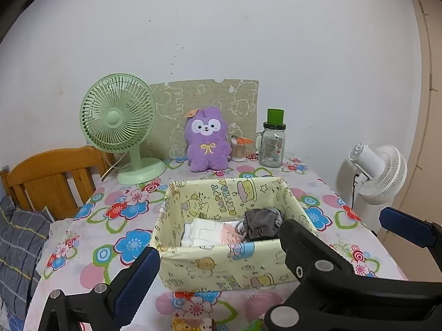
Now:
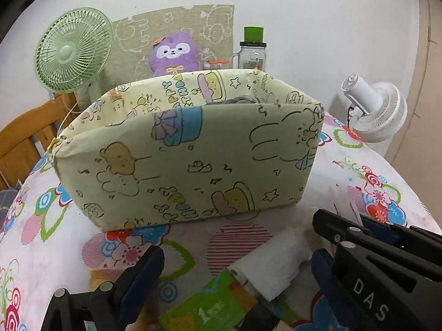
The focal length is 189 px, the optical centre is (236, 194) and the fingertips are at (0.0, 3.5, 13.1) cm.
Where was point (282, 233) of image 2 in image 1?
[288, 298]
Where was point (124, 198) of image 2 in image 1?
[199, 278]
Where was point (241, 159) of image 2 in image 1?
[270, 263]
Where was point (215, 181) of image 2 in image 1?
[254, 273]
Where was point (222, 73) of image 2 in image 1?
[254, 181]
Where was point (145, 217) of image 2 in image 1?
[208, 287]
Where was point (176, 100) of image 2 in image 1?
[220, 199]
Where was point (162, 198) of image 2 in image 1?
[223, 280]
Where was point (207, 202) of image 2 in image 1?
[247, 282]
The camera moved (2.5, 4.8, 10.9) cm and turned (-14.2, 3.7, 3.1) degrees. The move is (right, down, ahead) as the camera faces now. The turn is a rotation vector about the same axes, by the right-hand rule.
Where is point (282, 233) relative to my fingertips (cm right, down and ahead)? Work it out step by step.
In image 1: (288, 298)
Lens distortion: too large to triangulate
Estimated depth ~ 14.2 cm
Right of the camera = (x - centre x) * depth / focal length = (282 - 236) * 14.2 / 189 = 3.5 cm
Down from the camera = (y - centre y) * depth / focal length = (233 - 194) * 14.2 / 189 = 2.9 cm
From the fingertips = (right, down, depth) - fingertips = (3.5, 2.9, 14.2) - (0.0, 3.5, 13.1) = (3.5, -0.6, 1.1) cm
If I closed now, would that point be between the fingertips? maybe
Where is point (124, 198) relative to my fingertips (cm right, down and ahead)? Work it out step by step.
In image 1: (199, 278)
Lens distortion: too large to triangulate
Estimated depth ~ 11.7 cm
Right of the camera ~ -8.0 cm
Down from the camera ~ 0.2 cm
From the fingertips = (right, down, depth) - fingertips = (-8.0, 0.2, 11.7) - (0.0, 3.5, 13.1) = (-8.0, -3.3, -1.4) cm
If I closed now, would that point be between the fingertips? no
